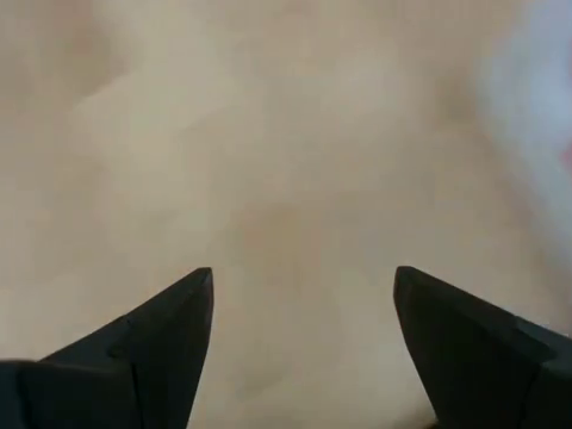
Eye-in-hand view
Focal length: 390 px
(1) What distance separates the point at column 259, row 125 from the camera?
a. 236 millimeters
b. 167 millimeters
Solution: a.
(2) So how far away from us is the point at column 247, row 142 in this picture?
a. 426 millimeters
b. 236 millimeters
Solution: b.
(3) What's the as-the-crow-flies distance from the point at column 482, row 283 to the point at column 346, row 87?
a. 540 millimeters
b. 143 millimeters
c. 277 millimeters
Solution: b.
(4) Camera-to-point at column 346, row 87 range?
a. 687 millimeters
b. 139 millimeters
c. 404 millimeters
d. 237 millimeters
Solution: d.
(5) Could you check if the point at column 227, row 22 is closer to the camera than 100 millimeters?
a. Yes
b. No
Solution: b.
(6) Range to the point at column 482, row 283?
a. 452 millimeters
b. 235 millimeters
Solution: b.
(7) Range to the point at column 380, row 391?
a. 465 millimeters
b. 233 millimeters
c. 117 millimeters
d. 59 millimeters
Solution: b.
